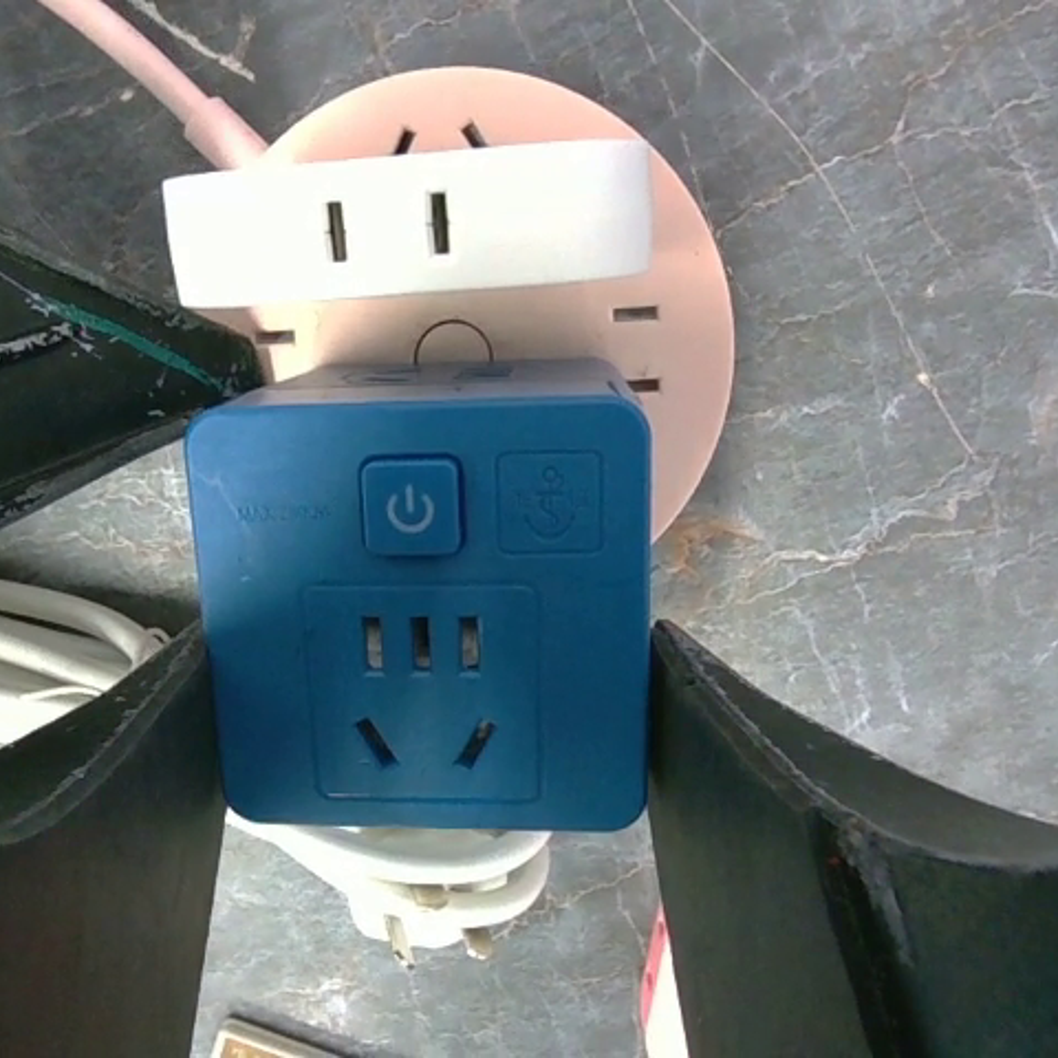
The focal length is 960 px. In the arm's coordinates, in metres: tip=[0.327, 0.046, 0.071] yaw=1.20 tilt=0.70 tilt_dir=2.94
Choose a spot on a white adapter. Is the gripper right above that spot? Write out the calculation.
White adapter: at (483, 219)
Where the gripper would land: (439, 639)
Error right in the picture ≈ 0.007 m
Error up in the picture ≈ 0.063 m
Picture right, in the arm's axes = (cos(yaw), sin(yaw)) = (cos(1.20), sin(1.20)) = (0.362, 0.932)
Picture up, in the arm's axes = (-sin(yaw), cos(yaw)) = (-0.932, 0.362)
Move = error right × picture right + error up × picture up = 0.007 × (0.362, 0.932) + 0.063 × (-0.932, 0.362) = (-0.056, 0.029) m
Goal = tip + move = (0.327, 0.046) + (-0.056, 0.029) = (0.271, 0.075) m
Length of the move = √((-0.056)² + 0.029²) = 0.063 m
Lined up (within 0.02 m)? 0.063 ≥ 0.02, so no
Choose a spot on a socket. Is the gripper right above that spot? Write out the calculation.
Socket: at (644, 320)
Where the gripper would land: (439, 639)
Error right in the picture ≈ 0.032 m
Error up in the picture ≈ 0.050 m
Picture right, in the arm's axes = (cos(yaw), sin(yaw)) = (cos(1.20), sin(1.20)) = (0.362, 0.932)
Picture up, in the arm's axes = (-sin(yaw), cos(yaw)) = (-0.932, 0.362)
Move = error right × picture right + error up × picture up = 0.032 × (0.362, 0.932) + 0.050 × (-0.932, 0.362) = (-0.035, 0.048) m
Goal = tip + move = (0.327, 0.046) + (-0.035, 0.048) = (0.292, 0.094) m
Length of the move = √((-0.035)² + 0.048²) = 0.059 m
Lined up (within 0.02 m)? 0.059 ≥ 0.02, so no
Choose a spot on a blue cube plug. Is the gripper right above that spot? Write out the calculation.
Blue cube plug: at (417, 497)
Where the gripper would land: (439, 639)
Error right in the picture ≈ 0.002 m
Error up in the picture ≈ 0.028 m
Picture right, in the arm's axes = (cos(yaw), sin(yaw)) = (cos(1.20), sin(1.20)) = (0.362, 0.932)
Picture up, in the arm's axes = (-sin(yaw), cos(yaw)) = (-0.932, 0.362)
Move = error right × picture right + error up × picture up = 0.002 × (0.362, 0.932) + 0.028 × (-0.932, 0.362) = (-0.025, 0.012) m
Goal = tip + move = (0.327, 0.046) + (-0.025, 0.012) = (0.302, 0.058) m
Length of the move = √((-0.025)² + 0.012²) = 0.028 m
Lined up (within 0.02 m)? 0.028 ≥ 0.02, so no
